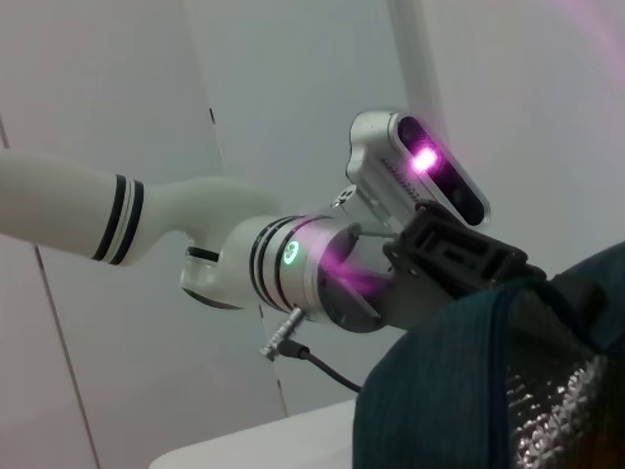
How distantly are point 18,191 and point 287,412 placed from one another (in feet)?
4.126

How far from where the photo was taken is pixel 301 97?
4.952 feet

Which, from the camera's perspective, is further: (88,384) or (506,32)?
(88,384)

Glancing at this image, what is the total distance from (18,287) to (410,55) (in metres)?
0.921

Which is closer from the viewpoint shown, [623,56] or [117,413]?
[623,56]

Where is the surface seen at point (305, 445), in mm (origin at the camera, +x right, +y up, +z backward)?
(-6, -191, -696)

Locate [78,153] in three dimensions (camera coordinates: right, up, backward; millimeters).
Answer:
(-465, 161, -1554)

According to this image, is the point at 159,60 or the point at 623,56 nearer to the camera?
the point at 623,56

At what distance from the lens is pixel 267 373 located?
66.69 inches

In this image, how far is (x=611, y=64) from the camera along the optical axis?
0.806 metres

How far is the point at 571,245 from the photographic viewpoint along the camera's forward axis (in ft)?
3.333

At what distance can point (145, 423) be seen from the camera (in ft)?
5.509

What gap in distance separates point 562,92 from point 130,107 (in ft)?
2.972

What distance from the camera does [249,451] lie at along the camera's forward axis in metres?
0.717

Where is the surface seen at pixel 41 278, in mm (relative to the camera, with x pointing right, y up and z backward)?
(-559, -92, -1615)

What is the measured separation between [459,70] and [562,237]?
36.8 cm

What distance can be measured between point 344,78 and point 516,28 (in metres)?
0.530

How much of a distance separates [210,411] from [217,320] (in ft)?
0.669

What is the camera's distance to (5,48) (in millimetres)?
1523

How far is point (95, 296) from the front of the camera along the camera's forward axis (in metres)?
1.630

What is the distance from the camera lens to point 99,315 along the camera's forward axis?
1.637 meters
